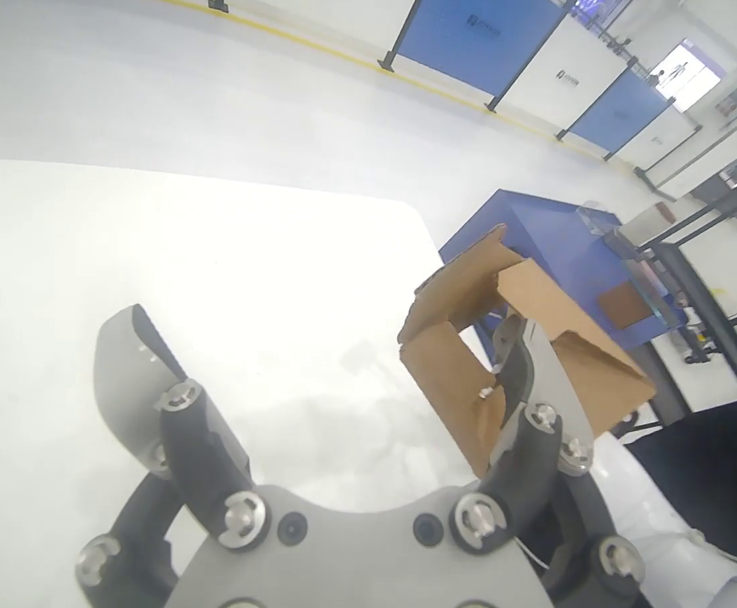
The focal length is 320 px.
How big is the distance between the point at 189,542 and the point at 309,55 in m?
3.17

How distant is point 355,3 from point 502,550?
3.52 m

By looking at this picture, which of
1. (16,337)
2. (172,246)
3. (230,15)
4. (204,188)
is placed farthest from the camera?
(230,15)

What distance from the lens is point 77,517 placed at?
0.28 m

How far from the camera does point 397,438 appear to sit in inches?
18.62

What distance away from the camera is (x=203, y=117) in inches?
66.03

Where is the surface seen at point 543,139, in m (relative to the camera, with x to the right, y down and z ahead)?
(2.205, -2.061, 3.976)

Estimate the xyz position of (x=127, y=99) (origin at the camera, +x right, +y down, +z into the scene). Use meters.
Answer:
(-1.212, -1.029, 1.509)

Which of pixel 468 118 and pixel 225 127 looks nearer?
pixel 225 127

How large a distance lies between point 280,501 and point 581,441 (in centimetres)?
7.6

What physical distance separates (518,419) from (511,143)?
4082 millimetres

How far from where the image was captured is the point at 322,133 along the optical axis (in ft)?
6.76

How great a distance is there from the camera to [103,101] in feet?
4.72

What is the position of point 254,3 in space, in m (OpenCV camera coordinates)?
(-0.894, -2.358, 2.376)

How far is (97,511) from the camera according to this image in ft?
0.94

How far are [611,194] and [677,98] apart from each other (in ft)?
5.80

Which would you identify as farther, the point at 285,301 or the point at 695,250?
the point at 695,250

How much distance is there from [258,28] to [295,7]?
1.186ft

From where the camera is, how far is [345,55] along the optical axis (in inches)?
109.99

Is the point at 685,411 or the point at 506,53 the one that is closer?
the point at 685,411

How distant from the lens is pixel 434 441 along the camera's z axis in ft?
1.63

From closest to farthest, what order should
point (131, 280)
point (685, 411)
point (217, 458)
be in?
point (217, 458)
point (131, 280)
point (685, 411)

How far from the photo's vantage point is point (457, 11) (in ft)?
8.85
